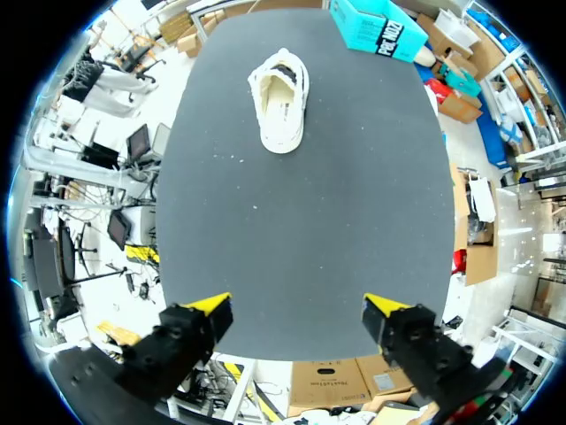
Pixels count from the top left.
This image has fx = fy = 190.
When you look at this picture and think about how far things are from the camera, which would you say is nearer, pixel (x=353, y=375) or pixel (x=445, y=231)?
Closer: pixel (x=445, y=231)

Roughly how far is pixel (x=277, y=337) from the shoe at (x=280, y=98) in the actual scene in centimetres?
I'd say 48.2 centimetres.

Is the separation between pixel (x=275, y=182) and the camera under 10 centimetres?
No.

